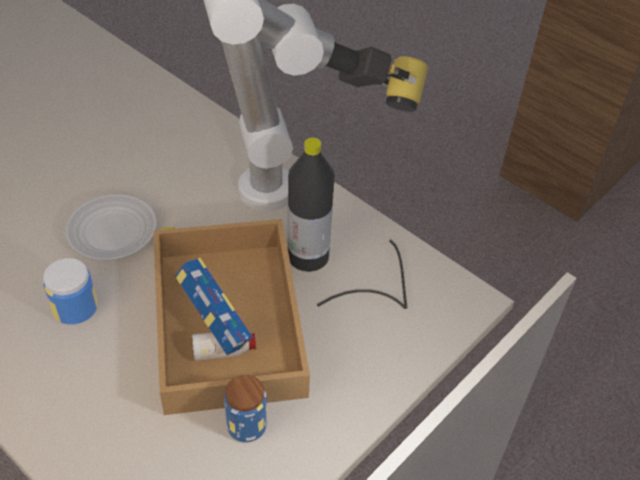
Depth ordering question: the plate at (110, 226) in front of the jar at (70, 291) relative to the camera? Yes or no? no
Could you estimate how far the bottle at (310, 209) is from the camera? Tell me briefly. That's 1.58 m.
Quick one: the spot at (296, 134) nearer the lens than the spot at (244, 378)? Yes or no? no
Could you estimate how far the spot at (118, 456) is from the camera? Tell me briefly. It's 1.42 m away.
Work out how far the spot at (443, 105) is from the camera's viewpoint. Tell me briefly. Maybe 3.48 m.
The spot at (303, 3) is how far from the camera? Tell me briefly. Somewhere near 3.96 m.
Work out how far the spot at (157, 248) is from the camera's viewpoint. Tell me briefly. Its depth is about 1.64 m.
